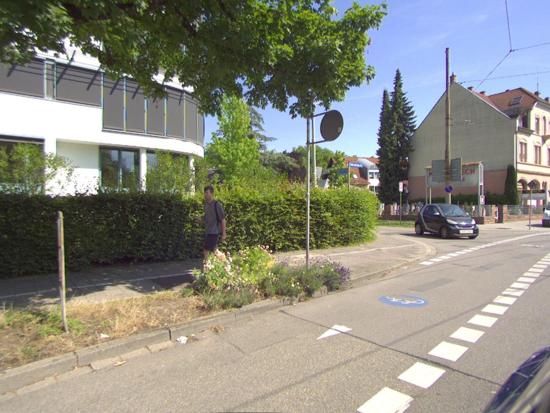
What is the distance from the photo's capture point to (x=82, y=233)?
23.0ft

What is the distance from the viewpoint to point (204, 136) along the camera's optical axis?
19.8 metres

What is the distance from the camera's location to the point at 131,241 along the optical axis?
767 centimetres

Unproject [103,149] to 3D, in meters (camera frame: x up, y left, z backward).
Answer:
(2.71, 8.44, -16.16)

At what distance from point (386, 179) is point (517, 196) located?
14881 mm

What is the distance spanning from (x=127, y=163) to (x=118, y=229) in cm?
1476

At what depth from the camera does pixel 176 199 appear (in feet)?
27.2

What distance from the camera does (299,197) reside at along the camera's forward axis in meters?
10.7

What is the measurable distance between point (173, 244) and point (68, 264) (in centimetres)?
232

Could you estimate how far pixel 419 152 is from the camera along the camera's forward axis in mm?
46955

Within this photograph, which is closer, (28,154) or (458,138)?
(28,154)

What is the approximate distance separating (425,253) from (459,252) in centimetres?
117

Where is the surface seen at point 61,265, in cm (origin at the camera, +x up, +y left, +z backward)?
(-118, 445, -681)

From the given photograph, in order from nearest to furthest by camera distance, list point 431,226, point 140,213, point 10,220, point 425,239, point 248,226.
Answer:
1. point 10,220
2. point 140,213
3. point 248,226
4. point 425,239
5. point 431,226

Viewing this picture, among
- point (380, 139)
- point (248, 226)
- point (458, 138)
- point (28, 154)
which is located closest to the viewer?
point (248, 226)

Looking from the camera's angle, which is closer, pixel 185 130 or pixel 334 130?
pixel 334 130

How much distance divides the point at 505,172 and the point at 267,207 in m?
38.5

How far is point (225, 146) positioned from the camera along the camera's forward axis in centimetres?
2176

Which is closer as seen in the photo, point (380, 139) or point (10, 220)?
point (10, 220)

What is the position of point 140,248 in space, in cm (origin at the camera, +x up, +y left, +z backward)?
(-94, 313, -774)

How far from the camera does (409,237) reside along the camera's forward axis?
636 inches

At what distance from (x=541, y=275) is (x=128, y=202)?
29.2 ft

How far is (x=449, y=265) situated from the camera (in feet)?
28.8
